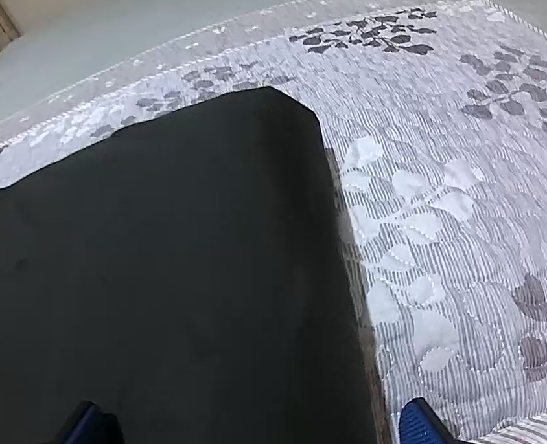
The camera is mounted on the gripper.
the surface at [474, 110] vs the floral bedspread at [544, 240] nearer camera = floral bedspread at [544, 240]
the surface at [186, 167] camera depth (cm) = 17.9
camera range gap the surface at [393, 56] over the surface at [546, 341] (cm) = 21.4
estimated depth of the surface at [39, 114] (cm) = 54.8
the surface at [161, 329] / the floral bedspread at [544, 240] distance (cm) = 19.1
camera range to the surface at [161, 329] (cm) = 13.4
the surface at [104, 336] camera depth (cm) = 13.8
